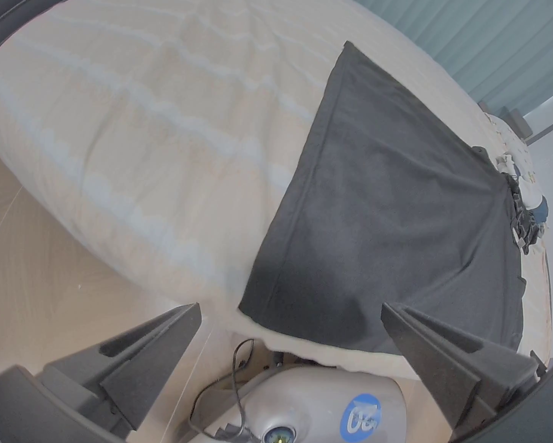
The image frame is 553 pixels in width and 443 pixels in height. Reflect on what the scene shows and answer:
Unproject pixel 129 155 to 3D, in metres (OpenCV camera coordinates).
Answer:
(-0.100, -0.043, 0.112)

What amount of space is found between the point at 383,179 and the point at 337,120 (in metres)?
0.074

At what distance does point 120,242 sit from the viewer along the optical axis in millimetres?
110

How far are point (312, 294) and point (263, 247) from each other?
0.143ft

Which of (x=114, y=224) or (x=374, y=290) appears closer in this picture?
(x=114, y=224)

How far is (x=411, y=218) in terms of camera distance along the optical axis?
0.542 feet

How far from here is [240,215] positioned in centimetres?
12.4

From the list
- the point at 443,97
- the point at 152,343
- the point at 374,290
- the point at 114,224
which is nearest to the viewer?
the point at 152,343

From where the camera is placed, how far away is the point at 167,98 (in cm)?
13.2

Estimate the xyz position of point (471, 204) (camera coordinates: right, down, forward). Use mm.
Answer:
(314, -24, 232)

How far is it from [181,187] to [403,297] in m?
0.185

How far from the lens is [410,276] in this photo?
0.477 ft

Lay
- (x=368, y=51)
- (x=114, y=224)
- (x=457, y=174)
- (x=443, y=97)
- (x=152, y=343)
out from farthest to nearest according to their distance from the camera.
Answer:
(x=443, y=97), (x=368, y=51), (x=457, y=174), (x=114, y=224), (x=152, y=343)

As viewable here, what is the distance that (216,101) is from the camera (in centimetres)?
14.5

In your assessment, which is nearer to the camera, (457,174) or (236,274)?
(236,274)

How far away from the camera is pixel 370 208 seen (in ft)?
0.498

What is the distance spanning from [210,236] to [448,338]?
12.4 cm

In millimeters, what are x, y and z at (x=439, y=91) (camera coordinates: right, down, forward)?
(508, -404, 419)

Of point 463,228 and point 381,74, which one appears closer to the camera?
point 463,228

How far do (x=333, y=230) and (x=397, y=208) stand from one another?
7.9 cm

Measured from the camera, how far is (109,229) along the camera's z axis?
10.7 cm

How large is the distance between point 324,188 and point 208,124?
10.1cm

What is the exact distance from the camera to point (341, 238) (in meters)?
0.136
